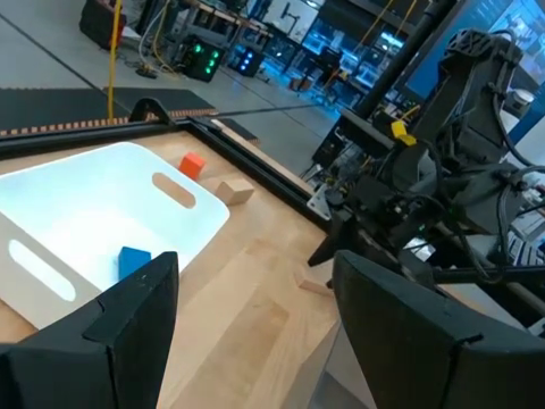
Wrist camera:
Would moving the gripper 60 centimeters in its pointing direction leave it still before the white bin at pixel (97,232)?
No.
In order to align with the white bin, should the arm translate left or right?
left
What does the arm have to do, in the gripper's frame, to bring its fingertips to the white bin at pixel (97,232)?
Left by 13.5 centimeters; down by 9.5 centimeters; forward by 24.6 centimeters.
